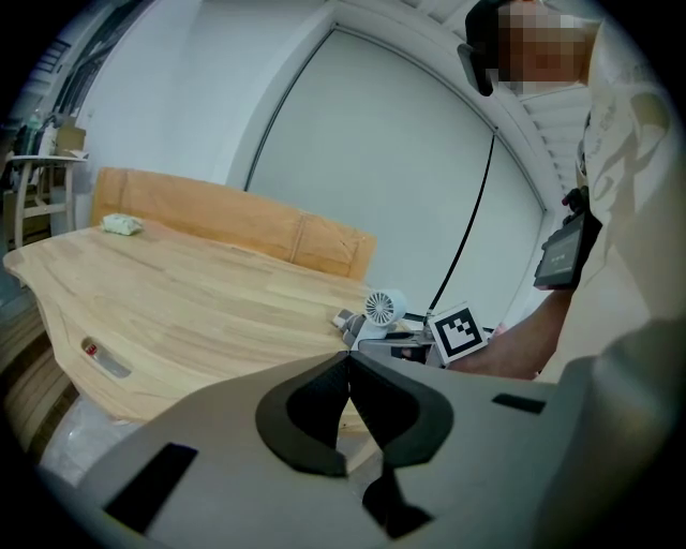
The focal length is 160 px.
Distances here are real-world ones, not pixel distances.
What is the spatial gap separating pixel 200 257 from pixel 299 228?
458 millimetres

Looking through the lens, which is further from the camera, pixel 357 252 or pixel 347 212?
pixel 347 212

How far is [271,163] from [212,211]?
1.557 feet

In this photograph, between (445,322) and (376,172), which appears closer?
(445,322)

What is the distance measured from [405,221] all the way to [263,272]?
1006mm

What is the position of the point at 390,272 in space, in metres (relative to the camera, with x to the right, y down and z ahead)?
(0.352, 0.003, 1.222)

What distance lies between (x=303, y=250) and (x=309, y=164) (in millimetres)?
569

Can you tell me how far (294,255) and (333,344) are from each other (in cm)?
57.5

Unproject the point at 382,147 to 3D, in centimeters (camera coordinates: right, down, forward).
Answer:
(25.1, -85.2, 92.7)

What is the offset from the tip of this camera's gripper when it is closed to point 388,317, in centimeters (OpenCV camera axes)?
(6.2, 2.1, 14.3)

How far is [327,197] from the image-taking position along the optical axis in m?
0.981

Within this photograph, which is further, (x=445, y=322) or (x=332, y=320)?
(x=332, y=320)

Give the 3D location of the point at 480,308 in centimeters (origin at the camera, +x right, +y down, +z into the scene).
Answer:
(165.3, 43.8, 161.3)

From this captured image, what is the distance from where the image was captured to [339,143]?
878mm

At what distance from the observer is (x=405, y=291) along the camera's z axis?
1.302 meters

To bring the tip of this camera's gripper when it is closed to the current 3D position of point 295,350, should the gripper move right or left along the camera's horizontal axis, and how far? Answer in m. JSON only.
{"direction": "left", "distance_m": 0.106}

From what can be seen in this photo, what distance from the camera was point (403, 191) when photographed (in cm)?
104.7

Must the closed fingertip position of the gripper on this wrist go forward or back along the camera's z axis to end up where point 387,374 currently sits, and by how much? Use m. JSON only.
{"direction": "back", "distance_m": 0.039}

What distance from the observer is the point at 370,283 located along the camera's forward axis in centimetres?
121.8

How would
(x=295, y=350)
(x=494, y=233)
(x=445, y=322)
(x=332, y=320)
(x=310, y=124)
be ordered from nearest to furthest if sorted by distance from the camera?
(x=445, y=322)
(x=295, y=350)
(x=332, y=320)
(x=310, y=124)
(x=494, y=233)

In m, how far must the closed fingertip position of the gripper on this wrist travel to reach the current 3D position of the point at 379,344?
0.152

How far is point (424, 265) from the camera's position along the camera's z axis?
126.3 centimetres

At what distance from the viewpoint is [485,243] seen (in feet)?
4.348

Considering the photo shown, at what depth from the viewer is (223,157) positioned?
0.601m

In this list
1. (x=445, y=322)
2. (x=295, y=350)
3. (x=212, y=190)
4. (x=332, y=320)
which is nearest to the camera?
(x=445, y=322)

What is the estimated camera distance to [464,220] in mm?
1205

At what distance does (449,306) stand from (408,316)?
0.484m
